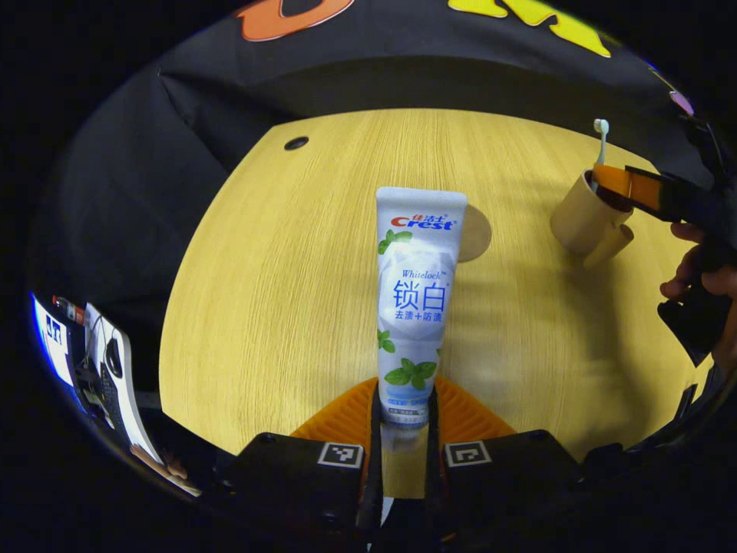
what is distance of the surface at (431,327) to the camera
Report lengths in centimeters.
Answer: 9.5
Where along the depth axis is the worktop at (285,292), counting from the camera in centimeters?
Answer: 27.4
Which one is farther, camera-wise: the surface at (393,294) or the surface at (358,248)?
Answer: surface at (358,248)
